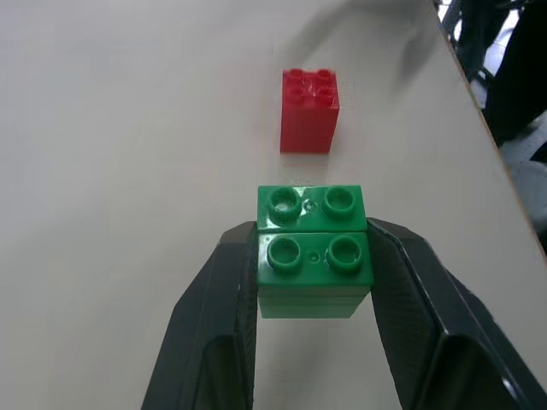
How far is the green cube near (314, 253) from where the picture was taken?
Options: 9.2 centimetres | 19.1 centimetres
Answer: 9.2 centimetres
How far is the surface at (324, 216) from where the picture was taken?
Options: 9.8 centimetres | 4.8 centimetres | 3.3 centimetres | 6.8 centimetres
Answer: 9.8 centimetres
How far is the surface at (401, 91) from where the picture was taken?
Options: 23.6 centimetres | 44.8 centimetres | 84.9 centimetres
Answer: 23.6 centimetres
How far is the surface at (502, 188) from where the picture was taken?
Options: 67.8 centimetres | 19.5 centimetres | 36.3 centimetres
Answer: 19.5 centimetres
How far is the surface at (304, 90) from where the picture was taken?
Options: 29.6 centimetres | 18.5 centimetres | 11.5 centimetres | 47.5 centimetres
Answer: 18.5 centimetres
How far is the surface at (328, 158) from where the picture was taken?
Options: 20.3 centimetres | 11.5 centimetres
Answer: 20.3 centimetres
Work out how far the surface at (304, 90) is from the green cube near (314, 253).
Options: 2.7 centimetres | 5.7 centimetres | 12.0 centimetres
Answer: 12.0 centimetres
